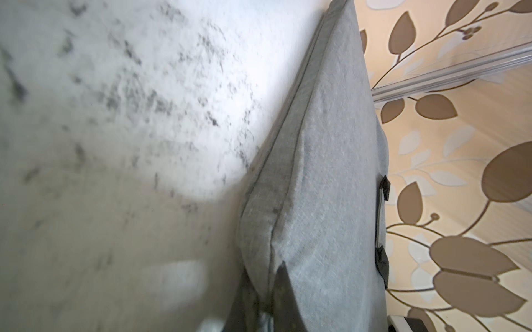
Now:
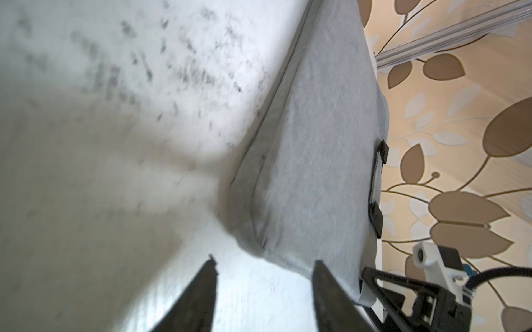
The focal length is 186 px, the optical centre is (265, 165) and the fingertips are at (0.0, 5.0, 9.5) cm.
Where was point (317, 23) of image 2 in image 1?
[328, 53]
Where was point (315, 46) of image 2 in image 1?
[327, 78]
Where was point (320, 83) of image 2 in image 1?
[333, 119]
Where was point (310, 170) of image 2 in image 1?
[322, 227]
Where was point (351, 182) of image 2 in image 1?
[365, 230]
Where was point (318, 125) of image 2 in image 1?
[332, 168]
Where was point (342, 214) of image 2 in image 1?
[356, 273]
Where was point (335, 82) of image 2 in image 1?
[347, 116]
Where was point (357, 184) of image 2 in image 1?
[369, 230]
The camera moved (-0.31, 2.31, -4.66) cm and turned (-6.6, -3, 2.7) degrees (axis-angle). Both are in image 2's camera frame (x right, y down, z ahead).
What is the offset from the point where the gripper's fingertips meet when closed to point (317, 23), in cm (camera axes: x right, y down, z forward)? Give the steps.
In image 1: (328, 53)
Lens distortion: small, but non-square pixels can throw off triangulation
Depth by eye ~ 19.6 cm
Right of the camera ~ 5.5 cm
Down from the camera ~ -14.1 cm
From the fingertips = (right, down, depth) - fingertips = (5.5, -14.1, 19.6) - (0.0, 5.0, 9.5) = (5.5, -19.1, 10.1) cm
Would the fingertips close on that exact spot? no
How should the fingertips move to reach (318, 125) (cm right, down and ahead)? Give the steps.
In image 1: (332, 168)
Lens distortion: small, but non-square pixels can throw off triangulation
Depth by eye ~ 17.7 cm
Right of the camera ~ 5.1 cm
Down from the camera ~ -3.6 cm
From the fingertips = (right, down, depth) - fingertips = (5.1, -3.6, 17.7) - (0.0, 5.0, 9.5) = (5.1, -8.6, 8.2) cm
Would the fingertips close on that exact spot? no
